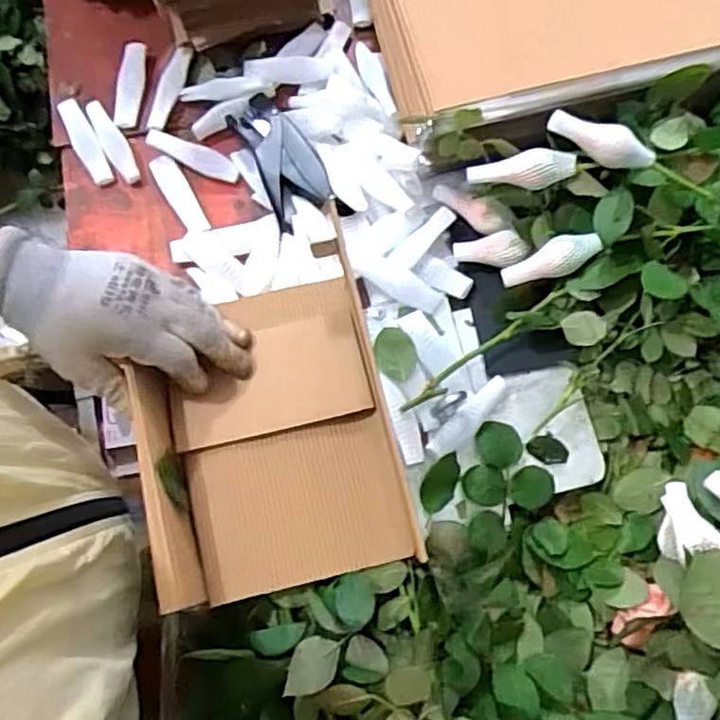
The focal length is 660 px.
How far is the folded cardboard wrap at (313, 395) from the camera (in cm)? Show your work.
Edge pixels: (328, 204), (407, 557)
Real span ≈ 24.3 cm
Apparent span = √((407 - 328)² + (557 - 204)²) = 362 px
Depth = focal length × real span / apparent span = 660 × 24.3 / 362 = 44.3 cm
